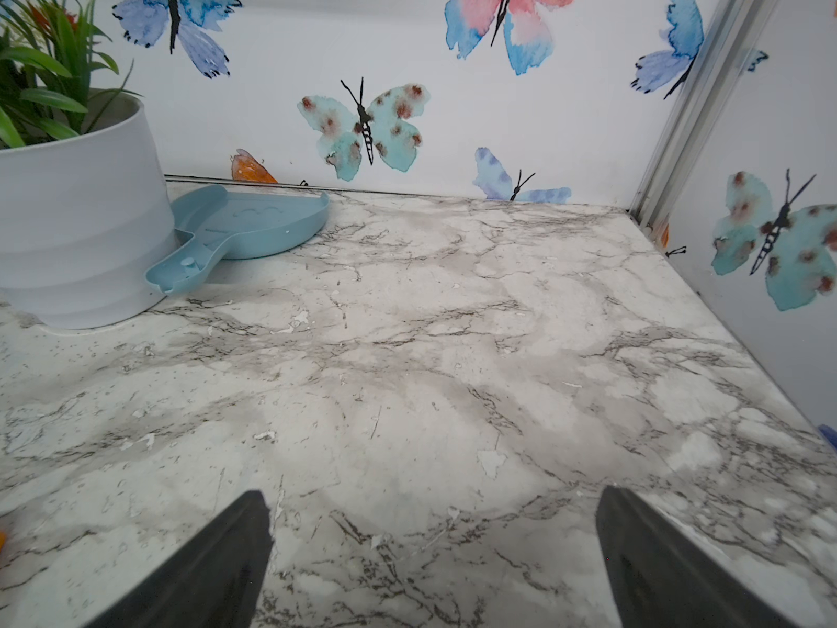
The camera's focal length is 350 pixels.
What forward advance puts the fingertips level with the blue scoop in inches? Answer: That'd be 11.4 inches.
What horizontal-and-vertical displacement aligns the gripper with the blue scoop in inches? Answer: Move 7.3 inches left and 0.3 inches up to align with the blue scoop.
